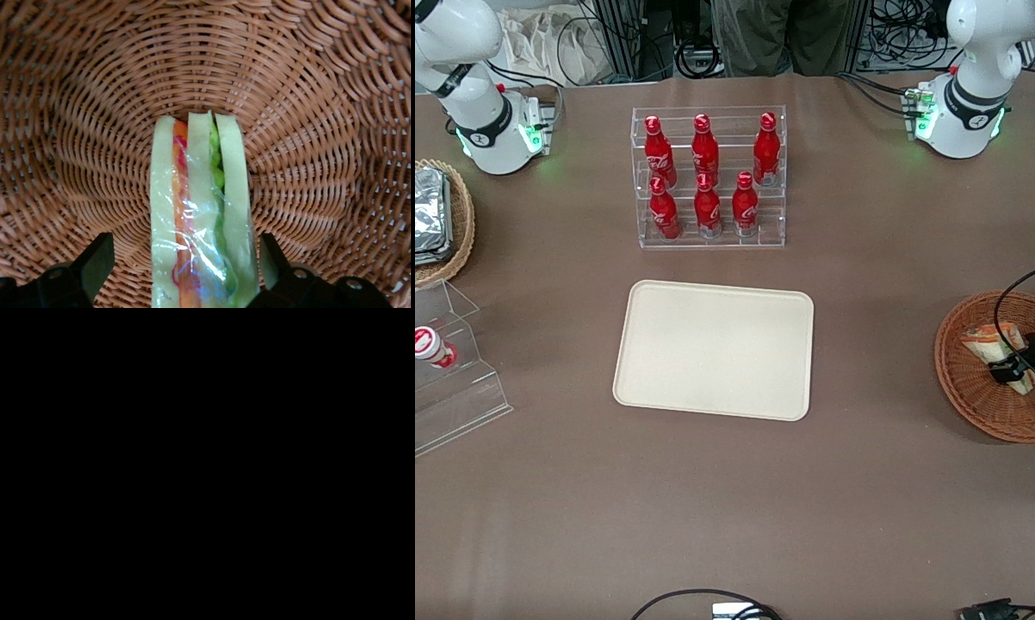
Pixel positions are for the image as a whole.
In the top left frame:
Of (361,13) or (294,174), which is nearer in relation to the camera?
(361,13)

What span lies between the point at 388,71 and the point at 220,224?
10.9 centimetres

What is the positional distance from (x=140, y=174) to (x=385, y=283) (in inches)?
6.84

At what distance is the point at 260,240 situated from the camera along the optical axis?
141 mm

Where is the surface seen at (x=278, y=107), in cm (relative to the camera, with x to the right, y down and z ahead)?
(4.3, -3.0, 15.0)

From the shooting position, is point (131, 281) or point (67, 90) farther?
point (131, 281)

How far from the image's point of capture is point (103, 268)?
5.24 inches

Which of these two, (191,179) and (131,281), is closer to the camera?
(191,179)

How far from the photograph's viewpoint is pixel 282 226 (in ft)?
0.605

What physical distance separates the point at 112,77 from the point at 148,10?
43mm

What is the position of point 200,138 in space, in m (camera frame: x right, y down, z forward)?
(-0.003, -0.010, 0.132)

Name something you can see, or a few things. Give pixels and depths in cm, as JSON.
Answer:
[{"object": "basket", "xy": [308, 96], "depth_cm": 14.6}]

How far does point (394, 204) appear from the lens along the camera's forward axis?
0.490 feet

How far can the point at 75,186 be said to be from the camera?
18.5 centimetres

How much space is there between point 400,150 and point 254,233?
0.093 metres

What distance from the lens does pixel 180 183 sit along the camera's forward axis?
12.9 centimetres

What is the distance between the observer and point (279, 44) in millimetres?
139

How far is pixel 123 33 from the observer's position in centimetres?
13.9
